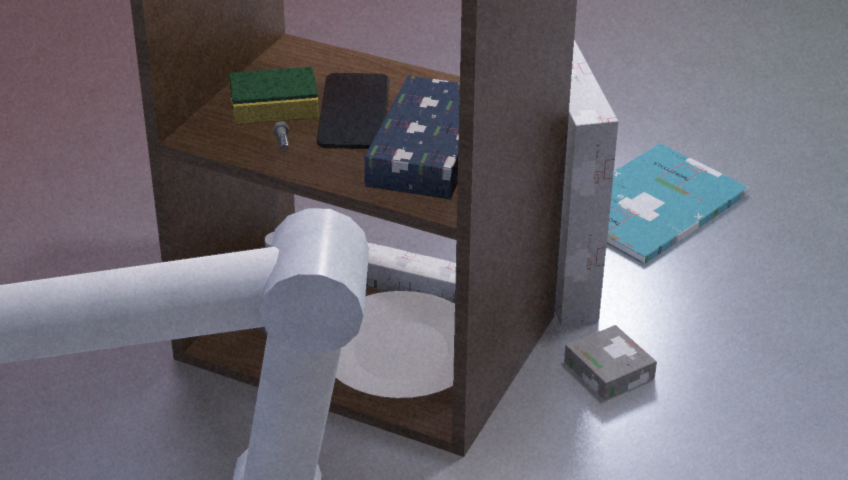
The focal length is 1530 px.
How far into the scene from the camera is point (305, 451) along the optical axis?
54.43 inches

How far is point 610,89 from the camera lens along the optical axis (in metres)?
2.403

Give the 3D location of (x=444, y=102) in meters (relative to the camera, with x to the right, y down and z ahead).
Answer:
(0.023, -0.151, 1.687)

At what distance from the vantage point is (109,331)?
127.3cm

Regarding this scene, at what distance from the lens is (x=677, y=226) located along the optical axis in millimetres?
2088

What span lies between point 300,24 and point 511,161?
1.033m

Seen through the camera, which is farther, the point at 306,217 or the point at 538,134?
the point at 538,134

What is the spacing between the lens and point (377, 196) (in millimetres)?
1608

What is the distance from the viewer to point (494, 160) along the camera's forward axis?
156.7cm

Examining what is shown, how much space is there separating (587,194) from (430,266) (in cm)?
24.1

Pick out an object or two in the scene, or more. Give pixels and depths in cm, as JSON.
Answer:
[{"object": "box", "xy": [418, 141], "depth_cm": 162.2}, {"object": "sponge", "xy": [274, 95], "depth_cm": 170.7}]

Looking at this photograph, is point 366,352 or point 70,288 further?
point 366,352

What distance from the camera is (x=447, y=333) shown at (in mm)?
1888

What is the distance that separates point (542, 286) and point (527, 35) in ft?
1.322

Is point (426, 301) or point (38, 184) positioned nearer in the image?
point (426, 301)

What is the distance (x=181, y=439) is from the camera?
5.795ft

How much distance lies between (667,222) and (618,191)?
9.5 centimetres

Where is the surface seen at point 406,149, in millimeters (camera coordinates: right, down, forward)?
(-18, -95, 1610)
